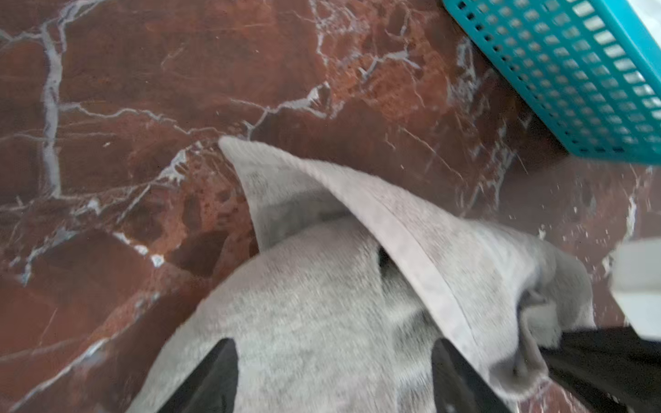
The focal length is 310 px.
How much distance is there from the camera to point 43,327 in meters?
0.153

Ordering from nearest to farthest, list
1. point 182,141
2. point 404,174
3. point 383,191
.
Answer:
point 383,191
point 182,141
point 404,174

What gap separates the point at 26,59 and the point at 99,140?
48 millimetres

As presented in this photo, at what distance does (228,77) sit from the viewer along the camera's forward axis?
18.3 cm

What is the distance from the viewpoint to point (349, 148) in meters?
0.208

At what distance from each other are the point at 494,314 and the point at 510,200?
11.8cm

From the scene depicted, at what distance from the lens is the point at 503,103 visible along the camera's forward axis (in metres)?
0.260

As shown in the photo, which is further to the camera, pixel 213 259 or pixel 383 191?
pixel 213 259

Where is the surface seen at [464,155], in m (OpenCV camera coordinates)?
(0.107, -0.038, 0.243)

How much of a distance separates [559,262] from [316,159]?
0.627ft

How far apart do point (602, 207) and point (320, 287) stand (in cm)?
31.2

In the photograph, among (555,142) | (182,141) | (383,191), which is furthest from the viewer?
(555,142)

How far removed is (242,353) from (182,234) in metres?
0.069

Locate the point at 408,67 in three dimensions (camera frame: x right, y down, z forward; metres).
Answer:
(0.060, -0.099, 0.228)

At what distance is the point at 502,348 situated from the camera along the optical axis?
7.35 inches

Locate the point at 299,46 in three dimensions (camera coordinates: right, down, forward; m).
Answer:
(-0.020, -0.100, 0.199)

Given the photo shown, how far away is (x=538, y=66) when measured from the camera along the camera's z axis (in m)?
0.223

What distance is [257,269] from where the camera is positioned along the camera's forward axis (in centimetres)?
15.4

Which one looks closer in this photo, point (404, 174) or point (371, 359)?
point (371, 359)

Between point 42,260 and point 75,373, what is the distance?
5.3cm

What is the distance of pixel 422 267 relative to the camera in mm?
145

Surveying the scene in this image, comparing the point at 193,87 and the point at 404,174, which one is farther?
the point at 404,174

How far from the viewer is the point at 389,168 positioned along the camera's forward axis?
0.717 feet
